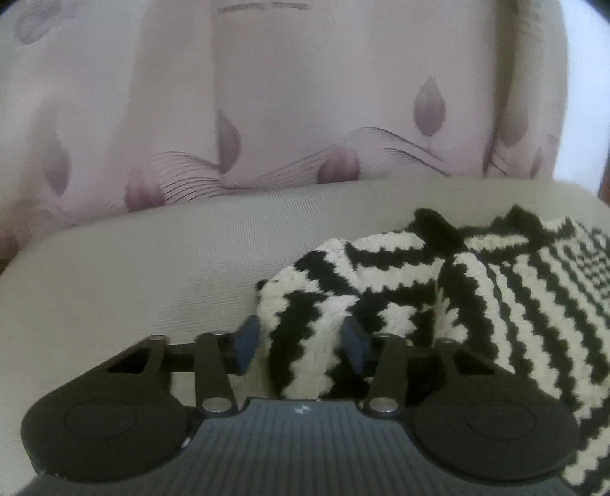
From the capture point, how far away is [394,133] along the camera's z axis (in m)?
0.362

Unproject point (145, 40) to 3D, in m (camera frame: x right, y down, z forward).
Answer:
(-0.178, -0.240, 0.221)

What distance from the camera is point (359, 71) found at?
0.969 ft

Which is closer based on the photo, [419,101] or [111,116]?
[111,116]

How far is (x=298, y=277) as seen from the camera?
19.2 centimetres

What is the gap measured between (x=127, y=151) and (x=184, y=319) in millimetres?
250

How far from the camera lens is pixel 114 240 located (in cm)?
28.3

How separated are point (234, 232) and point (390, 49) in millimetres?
298

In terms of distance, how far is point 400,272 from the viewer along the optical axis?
215 mm

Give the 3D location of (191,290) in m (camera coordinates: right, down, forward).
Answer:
(-0.087, 0.031, 0.215)

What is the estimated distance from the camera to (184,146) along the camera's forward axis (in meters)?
0.312

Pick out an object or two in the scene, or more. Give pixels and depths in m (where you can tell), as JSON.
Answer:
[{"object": "pale pink curtain", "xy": [305, 107], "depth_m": 0.305}, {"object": "black-and-white zigzag knitted garment", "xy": [495, 290]}]

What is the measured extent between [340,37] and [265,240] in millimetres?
247

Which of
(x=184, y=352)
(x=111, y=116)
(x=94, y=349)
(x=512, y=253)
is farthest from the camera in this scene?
(x=111, y=116)

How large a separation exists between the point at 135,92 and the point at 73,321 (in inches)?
10.20

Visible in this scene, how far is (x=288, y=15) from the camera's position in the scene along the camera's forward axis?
0.224 m

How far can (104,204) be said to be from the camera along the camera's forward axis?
0.334m

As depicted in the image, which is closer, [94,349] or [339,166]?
[94,349]
